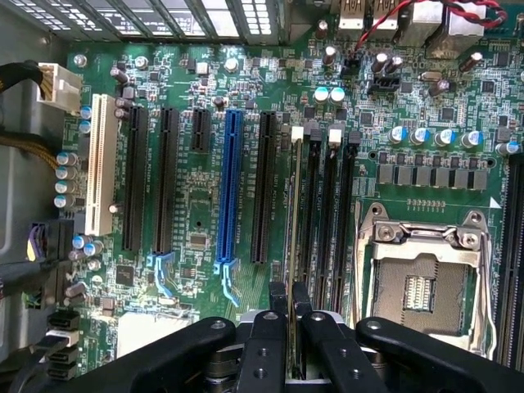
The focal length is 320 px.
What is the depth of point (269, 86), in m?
0.195
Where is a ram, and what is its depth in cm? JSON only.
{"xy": [293, 213], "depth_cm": 19.0}
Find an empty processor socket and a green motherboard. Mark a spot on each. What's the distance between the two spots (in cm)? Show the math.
Empty processor socket: at (421, 283), depth ≈ 18.6 cm
Green motherboard: at (196, 221), depth ≈ 20.2 cm
Offset in the image plane ≈ 13.9 cm
Depth offset = 20.2 - 18.6 = 1.6 cm
Straight-line distance = √(offset in the image plane² + depth offset²) = √(13.9² + 1.6²) = 14.0 cm
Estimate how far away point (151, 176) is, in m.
0.204
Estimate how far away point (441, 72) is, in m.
0.185
